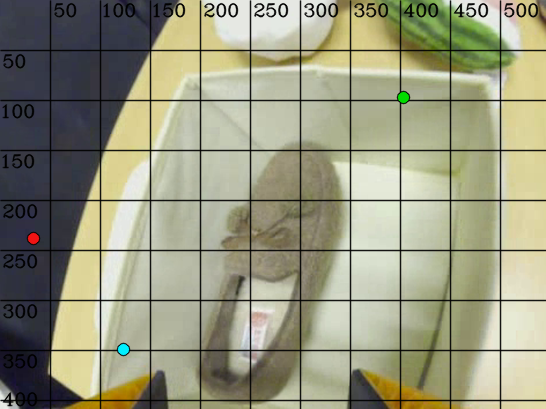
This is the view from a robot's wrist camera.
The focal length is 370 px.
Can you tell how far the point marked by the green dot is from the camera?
about 20.0 cm
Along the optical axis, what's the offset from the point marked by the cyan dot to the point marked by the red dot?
about 66.0 cm
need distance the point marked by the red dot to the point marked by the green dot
about 99.9 cm
